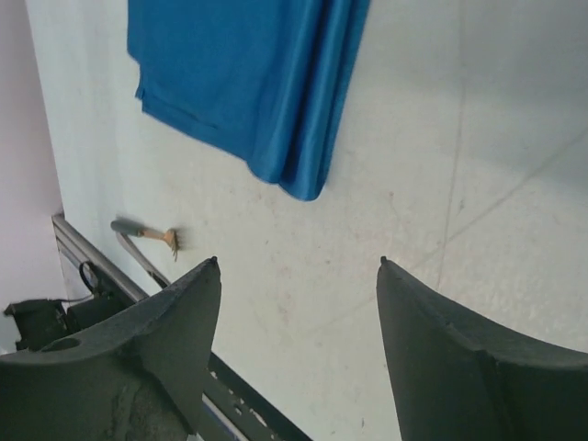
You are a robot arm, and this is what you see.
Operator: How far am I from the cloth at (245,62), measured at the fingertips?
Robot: 17.5 centimetres
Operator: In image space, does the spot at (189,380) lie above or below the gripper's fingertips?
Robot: below
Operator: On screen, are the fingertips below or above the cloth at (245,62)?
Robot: below
